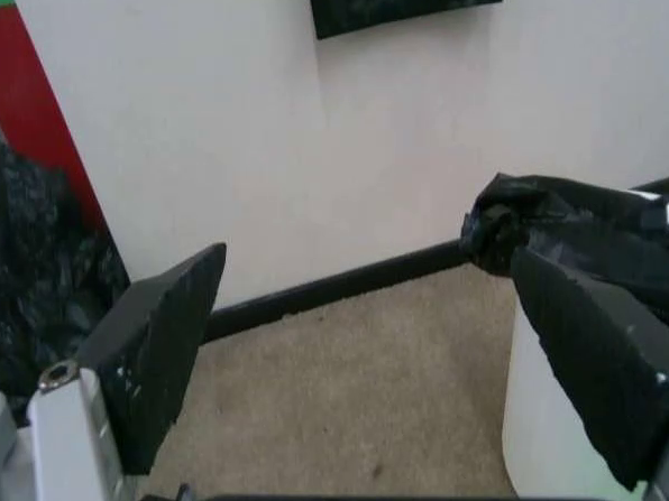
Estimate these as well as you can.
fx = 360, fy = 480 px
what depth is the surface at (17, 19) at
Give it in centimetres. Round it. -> It's about 51 centimetres away.
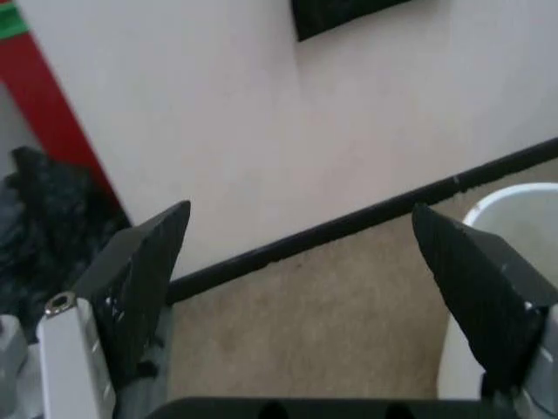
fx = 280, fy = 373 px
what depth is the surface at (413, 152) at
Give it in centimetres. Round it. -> It's about 68 centimetres away.
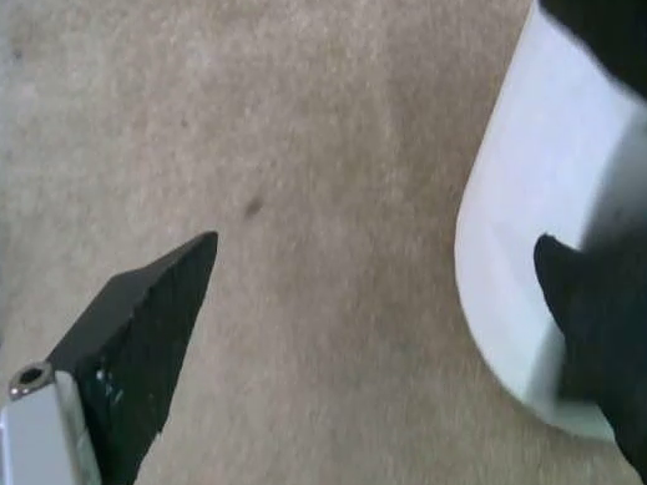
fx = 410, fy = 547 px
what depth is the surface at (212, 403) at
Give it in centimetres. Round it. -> It's about 34 centimetres away.
